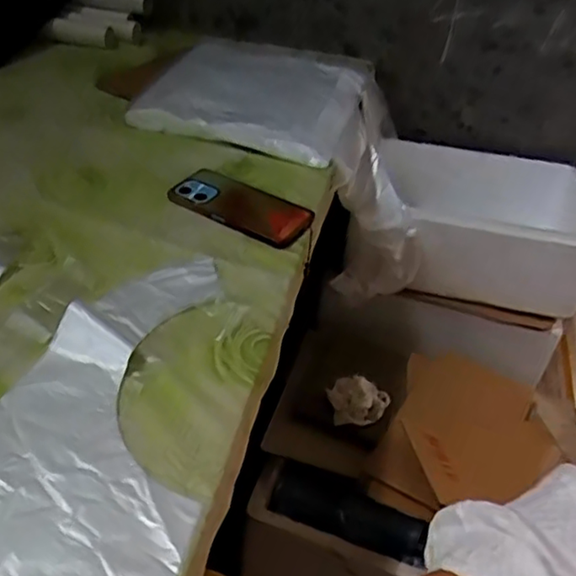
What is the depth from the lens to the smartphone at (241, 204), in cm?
72.6
